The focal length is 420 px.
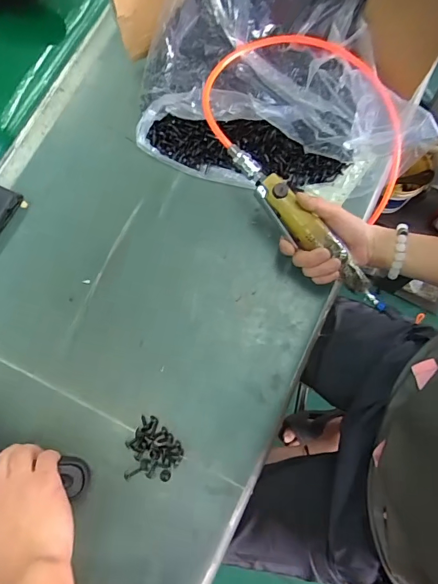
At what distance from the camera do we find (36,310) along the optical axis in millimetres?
564

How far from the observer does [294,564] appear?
0.618m

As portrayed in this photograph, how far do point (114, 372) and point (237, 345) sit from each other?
165mm

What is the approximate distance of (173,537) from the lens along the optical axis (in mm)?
509

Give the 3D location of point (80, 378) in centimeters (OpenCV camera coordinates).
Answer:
(-18.0, 11.3, 54.3)

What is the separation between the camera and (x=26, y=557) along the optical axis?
35.1 cm

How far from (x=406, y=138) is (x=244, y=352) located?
33.0cm

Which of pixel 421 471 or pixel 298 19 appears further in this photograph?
pixel 298 19

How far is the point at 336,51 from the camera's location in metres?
0.576

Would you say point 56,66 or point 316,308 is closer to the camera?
point 316,308

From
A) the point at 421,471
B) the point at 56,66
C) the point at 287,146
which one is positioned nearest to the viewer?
the point at 421,471

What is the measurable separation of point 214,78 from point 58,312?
15.15 inches

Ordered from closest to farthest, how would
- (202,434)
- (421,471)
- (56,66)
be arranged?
(421,471)
(202,434)
(56,66)

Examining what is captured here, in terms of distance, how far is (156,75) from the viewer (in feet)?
2.049

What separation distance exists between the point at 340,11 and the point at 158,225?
15.08 inches

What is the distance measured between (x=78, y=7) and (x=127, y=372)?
0.642m

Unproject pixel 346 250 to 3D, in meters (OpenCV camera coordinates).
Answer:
(0.159, -0.052, 0.520)

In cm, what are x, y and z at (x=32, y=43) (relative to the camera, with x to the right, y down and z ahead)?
(-35.4, -47.3, 79.4)

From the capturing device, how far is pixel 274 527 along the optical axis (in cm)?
61.4

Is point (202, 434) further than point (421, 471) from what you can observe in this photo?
Yes

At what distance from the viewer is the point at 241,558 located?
65.0 cm

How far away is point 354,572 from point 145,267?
1.598ft

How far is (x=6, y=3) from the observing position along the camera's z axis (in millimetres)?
710
